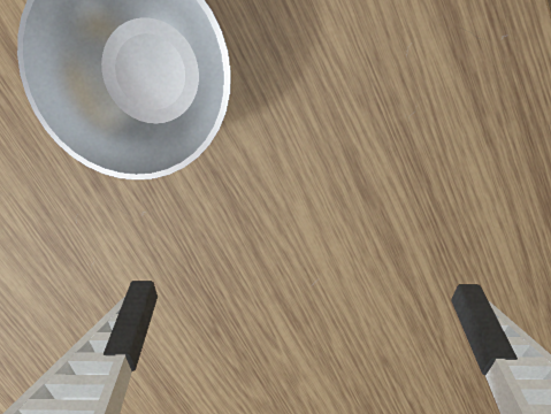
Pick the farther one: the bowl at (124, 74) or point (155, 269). point (155, 269)
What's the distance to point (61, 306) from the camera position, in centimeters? 31.2 centimeters
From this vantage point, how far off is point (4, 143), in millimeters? 269 millimeters
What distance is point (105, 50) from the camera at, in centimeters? 23.7 centimeters
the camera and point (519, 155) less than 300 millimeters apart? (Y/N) Y
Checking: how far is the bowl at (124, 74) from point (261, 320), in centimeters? 19.5 centimeters
